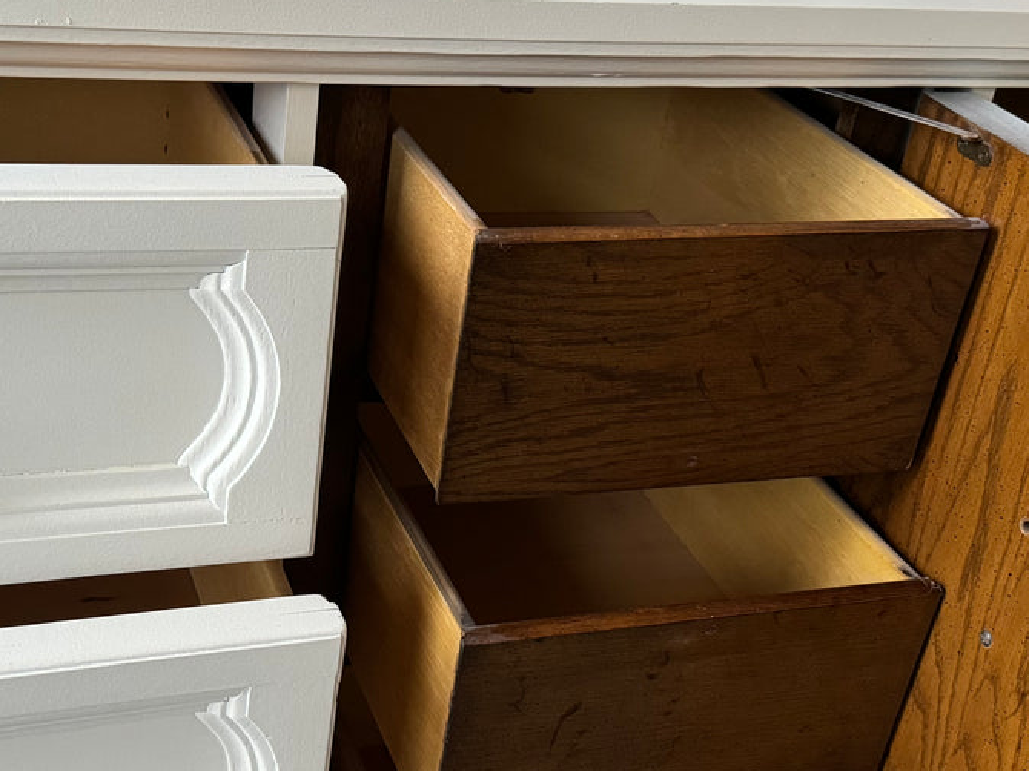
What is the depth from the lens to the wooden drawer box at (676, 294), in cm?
68.9
